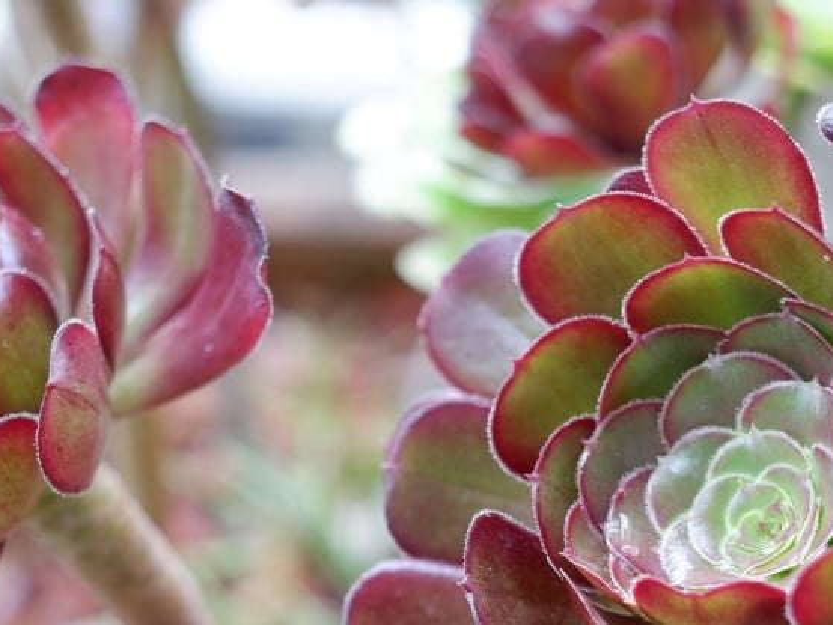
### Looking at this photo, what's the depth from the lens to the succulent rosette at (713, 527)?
425 mm.

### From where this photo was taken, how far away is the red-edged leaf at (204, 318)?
488 mm.

